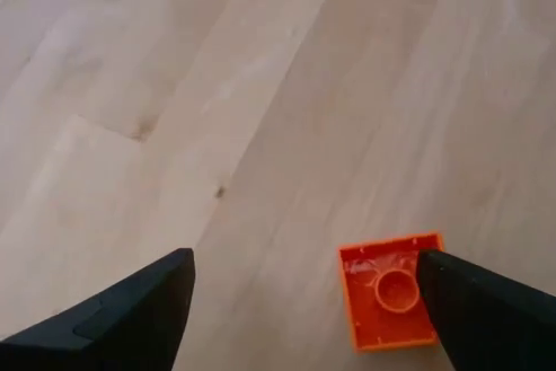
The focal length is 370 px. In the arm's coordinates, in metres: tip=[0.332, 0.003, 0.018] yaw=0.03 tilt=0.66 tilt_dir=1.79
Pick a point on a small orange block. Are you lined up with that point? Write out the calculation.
Small orange block: at (390, 321)
Where the gripper would land if lowered straight down: (307, 279)
Gap right in the picture ≈ 0.026 m
Gap up in the picture ≈ -0.016 m
Picture right, in the arm's axes = (cos(yaw), sin(yaw)) = (cos(0.03), sin(0.03)) = (1.000, 0.030)
Picture up, in the arm's axes = (-sin(yaw), cos(yaw)) = (-0.030, 1.000)
Move = gap right × picture right + gap up × picture up = 0.026 × (1.000, 0.030) + (-0.016) × (-0.030, 1.000) = (0.026, -0.015) m
Goal = tip + move = (0.332, 0.003) + (0.026, -0.015) = (0.358, -0.012) m
Length of the move = √(0.026² + (-0.015)²) = 0.030 m
Lined up (within 0.02 m)? 0.030 ≥ 0.02, so no
